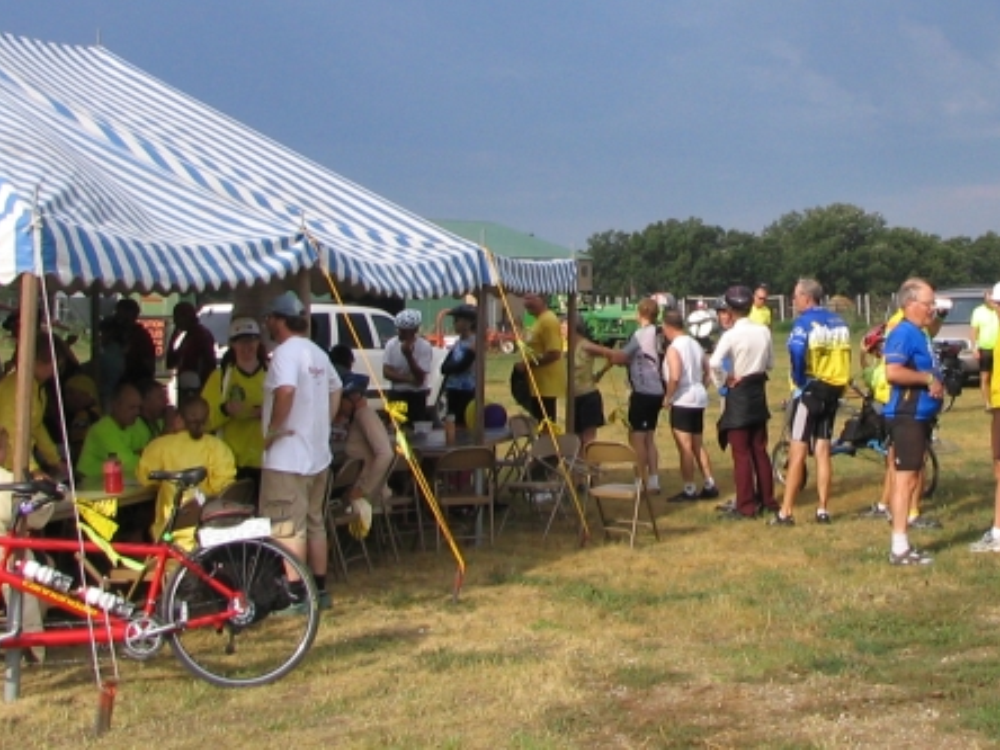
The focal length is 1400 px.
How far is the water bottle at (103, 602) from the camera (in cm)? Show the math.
Endpoints: (79, 590), (134, 612)
Actual size ~ 23.7 cm
Size in pixels = sqrt((134 - 79)**2 + (612 - 590)**2) = 59 px
Distance = focal length * actual size / size in pixels = 1400 * 23.7 / 59 = 562.4 cm
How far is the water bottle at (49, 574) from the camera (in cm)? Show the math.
Endpoints: (19, 564), (72, 586)
Actual size ~ 22.7 cm
Size in pixels = sqrt((72 - 19)**2 + (586 - 564)**2) = 57 px
Distance = focal length * actual size / size in pixels = 1400 * 22.7 / 57 = 557.5 cm
